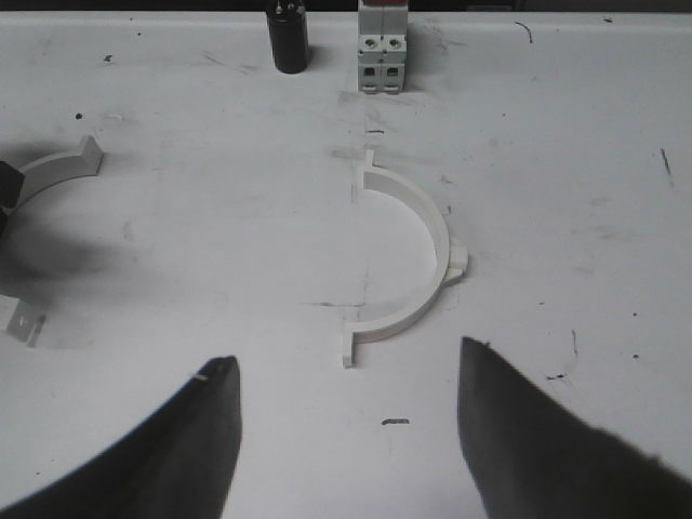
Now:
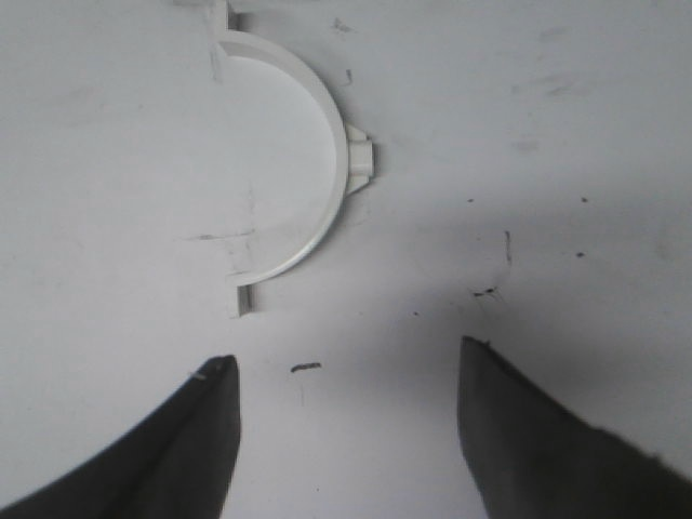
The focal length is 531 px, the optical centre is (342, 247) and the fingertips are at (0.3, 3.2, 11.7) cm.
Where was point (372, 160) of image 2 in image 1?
[467, 260]
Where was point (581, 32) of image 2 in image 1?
[621, 202]
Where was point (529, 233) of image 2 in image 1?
[591, 333]
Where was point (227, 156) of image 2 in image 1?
[352, 250]
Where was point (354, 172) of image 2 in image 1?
[452, 265]
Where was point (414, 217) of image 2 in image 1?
[496, 310]
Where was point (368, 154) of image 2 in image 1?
[465, 253]
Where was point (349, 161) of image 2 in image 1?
[449, 257]
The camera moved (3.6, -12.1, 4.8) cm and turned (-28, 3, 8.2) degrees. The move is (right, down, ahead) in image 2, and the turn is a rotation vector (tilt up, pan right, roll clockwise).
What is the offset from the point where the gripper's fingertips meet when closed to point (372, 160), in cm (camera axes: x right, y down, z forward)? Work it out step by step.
Same point in image 1: (467, 260)
Lens distortion: small
Corrected for the turn = (467, 260) rotated by (28, -3, -8.2) degrees = (432, -36)
Shift in y = -36 - 160 = -196 px
Pixels from centre = -36 - 247 = -283 px
Depth = (focal length × move down - pixels from centre × move ahead) / shift = (531 × (-12.1) - (-283) × 4.8) / (-196) = (-6425.1 - (-1358.4)) / (-196) = -5066.7 / (-196) = 25.9 cm
Right of the camera = (x - centre x) × depth / focal length = (372 - 342) × 25.9 / 531 = 1.5 cm
Down from the camera = (y - centre y) × depth / focal length = (160 - 247) × 25.9 / 531 = -4.2 cm
From the fingertips = (right, down, depth) - fingertips = (1.5, -4.2, 25.9) - (0.3, 3.2, 11.7) = (1.2, -7.4, 14.2) cm
Between the fingers? no
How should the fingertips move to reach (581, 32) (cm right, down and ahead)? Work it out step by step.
Same point in image 1: (621, 202)
Lens distortion: small
Corrected for the turn = (621, 202) rotated by (28, -3, -8.2) degrees = (607, -138)
Shift in y = -138 - 32 = -170 px
Pixels from centre = -138 - 247 = -385 px
Depth = (focal length × move down - pixels from centre × move ahead) / shift = (531 × (-12.1) - (-385) × 4.8) / (-170) = (-6425.1 - (-1848)) / (-170) = -4577.1 / (-170) = 26.9 cm
Right of the camera ≈ 11.9 cm
Down from the camera ≈ -10.7 cm
From the fingertips = (right, down, depth) - fingertips = (11.9, -10.7, 26.9) - (0.3, 3.2, 11.7) = (11.6, -13.9, 15.2) cm
Between the fingers? no
